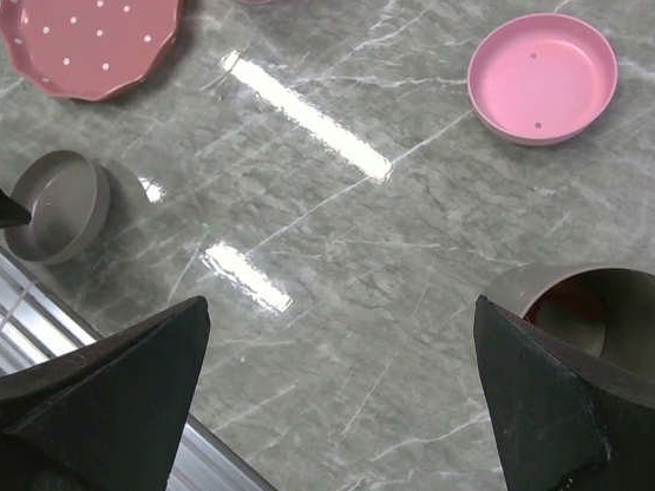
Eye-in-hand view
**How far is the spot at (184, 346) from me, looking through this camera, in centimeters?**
13.2 cm

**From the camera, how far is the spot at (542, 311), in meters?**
0.371 m

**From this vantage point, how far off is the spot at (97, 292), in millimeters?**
466 mm

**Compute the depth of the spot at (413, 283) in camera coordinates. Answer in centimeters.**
40.2 cm

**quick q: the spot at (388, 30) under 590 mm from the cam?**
yes

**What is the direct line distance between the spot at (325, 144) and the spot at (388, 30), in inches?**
4.6 in

